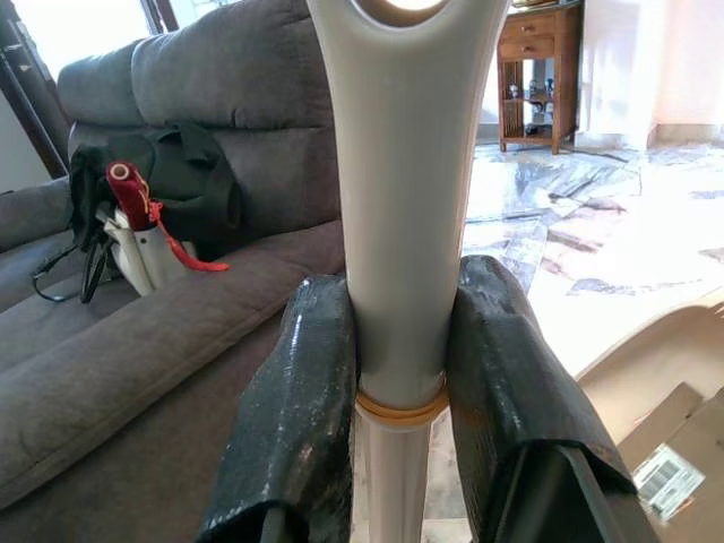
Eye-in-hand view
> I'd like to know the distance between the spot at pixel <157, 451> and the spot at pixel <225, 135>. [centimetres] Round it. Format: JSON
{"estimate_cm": 55}
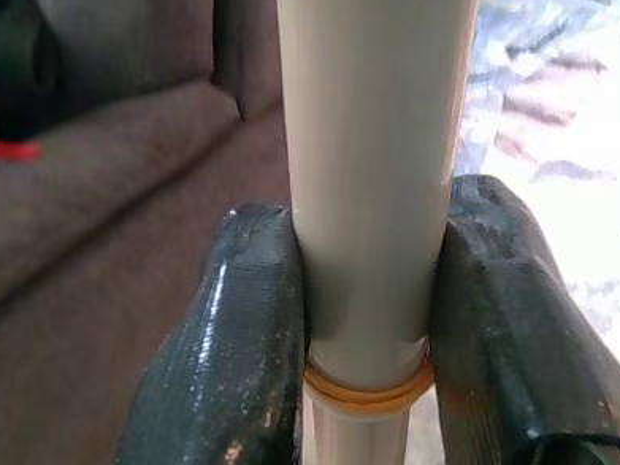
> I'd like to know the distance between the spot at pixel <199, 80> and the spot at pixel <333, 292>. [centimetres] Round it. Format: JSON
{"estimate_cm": 78}
